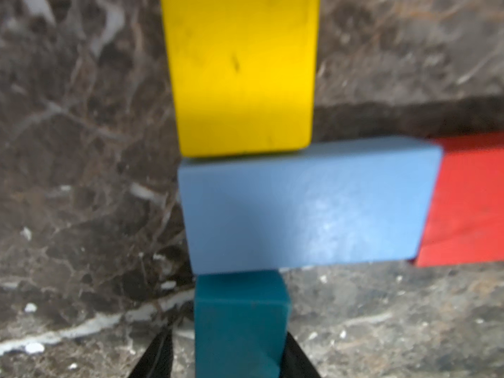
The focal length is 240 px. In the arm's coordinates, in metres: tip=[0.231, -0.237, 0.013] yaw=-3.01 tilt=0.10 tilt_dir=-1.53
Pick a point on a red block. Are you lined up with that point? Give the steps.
Red block: pixel (498, 204)
Where the gripper would land: (219, 341)
Gap right in the picture ≈ 0.066 m
Gap up in the picture ≈ 0.062 m
Picture right, in the arm's axes = (cos(yaw), sin(yaw)) = (cos(-3.01), sin(-3.01)) = (-0.991, -0.131)
Picture up, in the arm's axes = (-sin(yaw), cos(yaw)) = (0.131, -0.991)
Move = gap right · picture right + gap up · picture up = 0.066 · (-0.991, -0.131) + 0.062 · (0.131, -0.991) = (-0.057, -0.070) m
New position = tip + move = (0.231, -0.237) + (-0.057, -0.070) = (0.174, -0.307) m
Length of the move = √((-0.057)² + (-0.070)²) = 0.090 m
Lined up (within 0.02 m)? 0.090 ≥ 0.02, so no
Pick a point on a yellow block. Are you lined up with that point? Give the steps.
Yellow block: pixel (240, 46)
Where the gripper would land: (219, 341)
Gap right in the picture ≈ 0.004 m
Gap up in the picture ≈ 0.091 m
Picture right, in the arm's axes = (cos(yaw), sin(yaw)) = (cos(-3.01), sin(-3.01)) = (-0.991, -0.131)
Picture up, in the arm's axes = (-sin(yaw), cos(yaw)) = (0.131, -0.991)
Move = gap right · picture right + gap up · picture up = 0.004 · (-0.991, -0.131) + 0.091 · (0.131, -0.991) = (0.008, -0.091) m
New position = tip + move = (0.231, -0.237) + (0.008, -0.091) = (0.239, -0.328) m
Length of the move = √(0.008² + (-0.091)²) = 0.091 m
Lined up (within 0.02 m)? 0.091 ≥ 0.02, so no
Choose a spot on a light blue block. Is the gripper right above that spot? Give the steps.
Light blue block: pixel (330, 203)
Where the gripper would land: (219, 341)
Gap right in the picture ≈ 0.025 m
Gap up in the picture ≈ 0.062 m
Picture right, in the arm's axes = (cos(yaw), sin(yaw)) = (cos(-3.01), sin(-3.01)) = (-0.991, -0.131)
Picture up, in the arm's axes = (-sin(yaw), cos(yaw)) = (0.131, -0.991)
Move = gap right · picture right + gap up · picture up = 0.025 · (-0.991, -0.131) + 0.062 · (0.131, -0.991) = (-0.017, -0.065) m
New position = tip + move = (0.231, -0.237) + (-0.017, -0.065) = (0.214, -0.302) m
Length of the move = √((-0.017)² + (-0.065)²) = 0.067 m
Lined up (within 0.02 m)? 0.067 ≥ 0.02, so no
